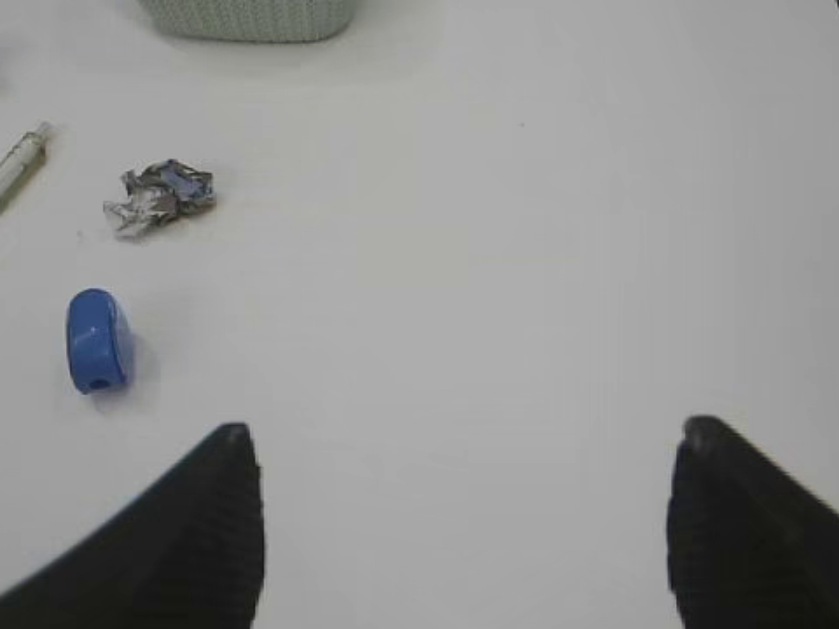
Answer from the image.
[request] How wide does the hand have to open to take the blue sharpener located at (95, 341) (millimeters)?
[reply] ~28 millimeters
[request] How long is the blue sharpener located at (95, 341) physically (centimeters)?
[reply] ~4.3 centimeters
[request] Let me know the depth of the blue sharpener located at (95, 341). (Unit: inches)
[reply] ~13.7 inches
